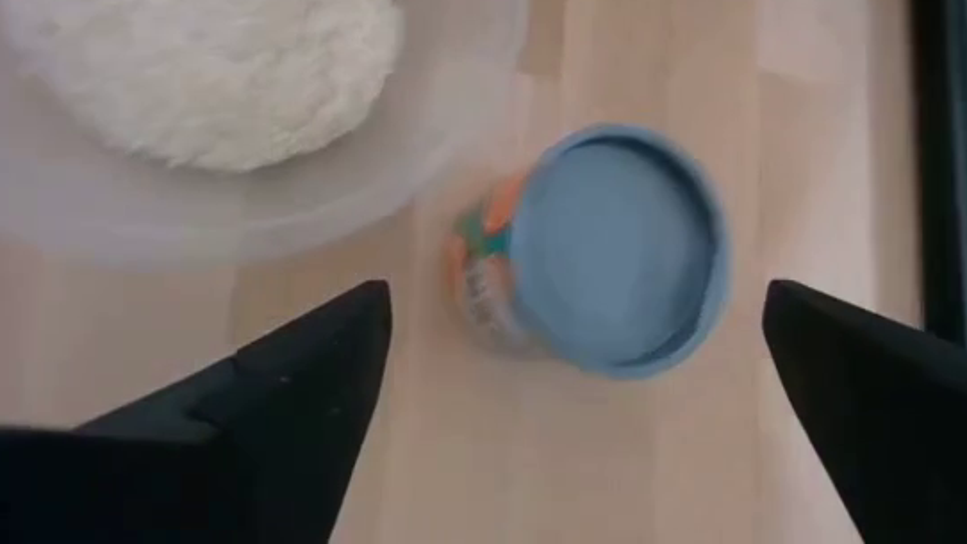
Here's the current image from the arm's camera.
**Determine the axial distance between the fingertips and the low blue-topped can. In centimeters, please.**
About 3.4 cm

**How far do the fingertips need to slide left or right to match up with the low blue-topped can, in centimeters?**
Right by 0.5 cm

